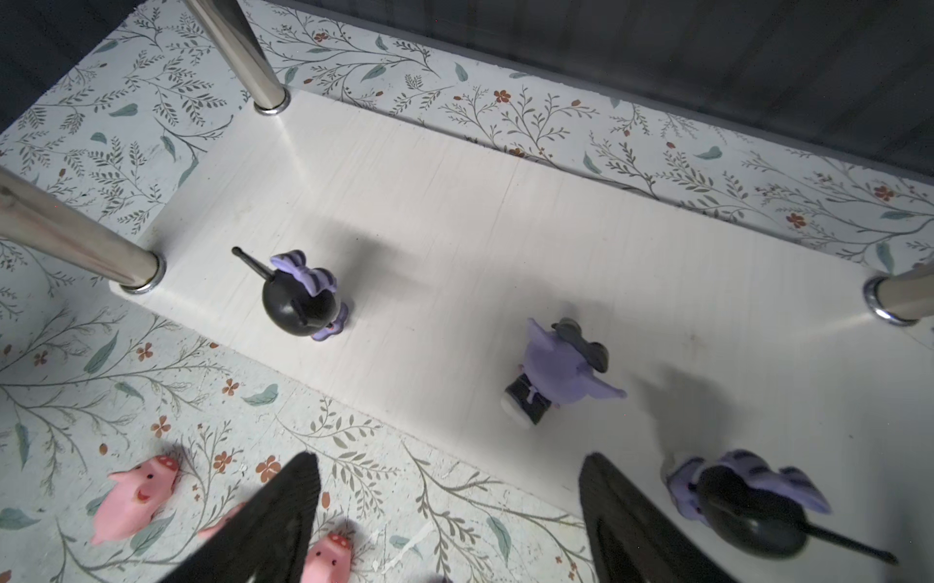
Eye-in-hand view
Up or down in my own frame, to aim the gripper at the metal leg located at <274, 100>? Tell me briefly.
You'd move up.
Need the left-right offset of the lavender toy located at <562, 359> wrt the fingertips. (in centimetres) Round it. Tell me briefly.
6 cm right.
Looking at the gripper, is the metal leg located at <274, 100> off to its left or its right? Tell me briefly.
The metal leg located at <274, 100>? left.
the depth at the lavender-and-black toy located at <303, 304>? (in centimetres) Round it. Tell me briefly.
About 16 cm from the camera.
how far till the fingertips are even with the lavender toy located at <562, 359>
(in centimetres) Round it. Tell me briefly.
6 cm more.
